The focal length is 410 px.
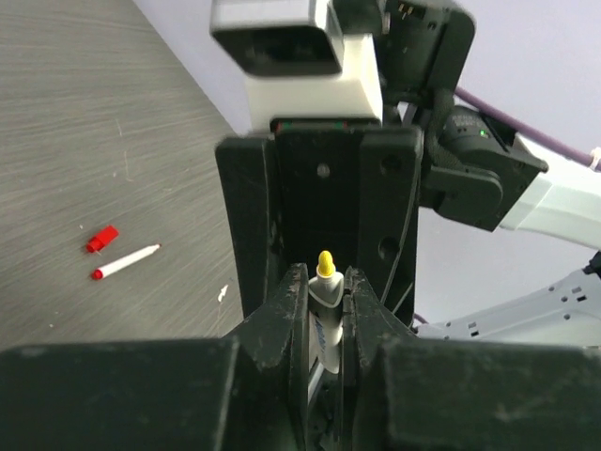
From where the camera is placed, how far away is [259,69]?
0.156m

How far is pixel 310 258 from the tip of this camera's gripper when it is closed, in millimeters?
41

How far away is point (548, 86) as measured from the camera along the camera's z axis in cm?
56.5

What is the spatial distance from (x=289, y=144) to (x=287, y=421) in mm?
117

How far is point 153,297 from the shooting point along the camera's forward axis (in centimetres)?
41.4

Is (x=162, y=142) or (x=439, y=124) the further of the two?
(x=162, y=142)

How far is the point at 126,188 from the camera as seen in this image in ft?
1.528

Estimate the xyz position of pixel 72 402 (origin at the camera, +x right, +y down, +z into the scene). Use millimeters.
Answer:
(-18, 14, 32)

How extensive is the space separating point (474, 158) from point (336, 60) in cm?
12.8

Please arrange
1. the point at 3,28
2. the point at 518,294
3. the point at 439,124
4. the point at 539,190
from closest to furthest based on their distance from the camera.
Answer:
1. the point at 439,124
2. the point at 539,190
3. the point at 3,28
4. the point at 518,294

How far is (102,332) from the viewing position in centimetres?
35.7

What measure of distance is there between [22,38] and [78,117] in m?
0.107

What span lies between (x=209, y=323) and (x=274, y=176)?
31.6 centimetres

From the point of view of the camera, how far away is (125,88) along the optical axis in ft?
1.840

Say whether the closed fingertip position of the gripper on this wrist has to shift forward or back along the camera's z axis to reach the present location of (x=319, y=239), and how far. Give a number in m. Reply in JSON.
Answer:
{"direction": "forward", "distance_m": 0.035}

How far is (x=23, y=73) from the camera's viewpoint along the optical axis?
448mm

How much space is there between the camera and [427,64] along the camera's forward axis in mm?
216

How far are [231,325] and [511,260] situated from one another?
482 millimetres

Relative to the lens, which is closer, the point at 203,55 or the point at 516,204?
the point at 516,204

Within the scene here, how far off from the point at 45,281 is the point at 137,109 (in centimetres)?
29.0

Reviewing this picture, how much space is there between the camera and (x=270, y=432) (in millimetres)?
62

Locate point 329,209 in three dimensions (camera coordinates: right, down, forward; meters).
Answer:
(0.013, -0.007, 0.177)

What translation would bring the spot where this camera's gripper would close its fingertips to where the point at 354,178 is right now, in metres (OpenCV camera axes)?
(0.014, -0.038, 0.018)

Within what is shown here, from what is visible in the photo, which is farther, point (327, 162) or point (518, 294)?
point (518, 294)

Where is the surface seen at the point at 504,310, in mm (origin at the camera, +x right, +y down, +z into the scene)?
(211, 88, 403)

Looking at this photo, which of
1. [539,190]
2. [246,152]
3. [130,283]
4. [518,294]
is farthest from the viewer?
[518,294]

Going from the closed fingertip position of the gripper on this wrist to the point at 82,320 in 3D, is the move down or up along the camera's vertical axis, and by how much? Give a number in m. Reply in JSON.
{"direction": "down", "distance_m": 0.061}
